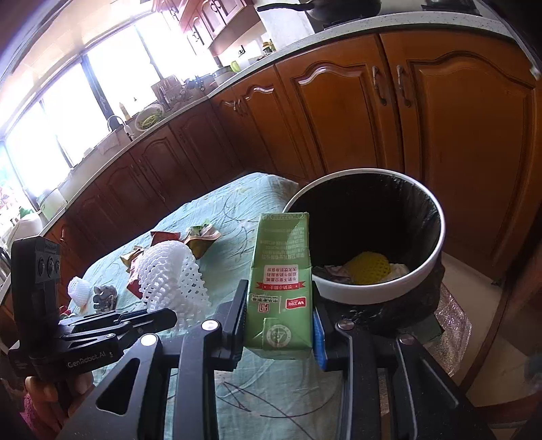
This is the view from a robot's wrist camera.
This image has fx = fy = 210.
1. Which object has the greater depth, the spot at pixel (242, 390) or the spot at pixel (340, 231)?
the spot at pixel (340, 231)
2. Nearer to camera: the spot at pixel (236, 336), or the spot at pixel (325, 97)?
the spot at pixel (236, 336)
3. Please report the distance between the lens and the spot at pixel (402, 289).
about 15.7 cm
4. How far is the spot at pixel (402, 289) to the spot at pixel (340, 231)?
about 18.8 cm
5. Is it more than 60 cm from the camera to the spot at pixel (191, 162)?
yes
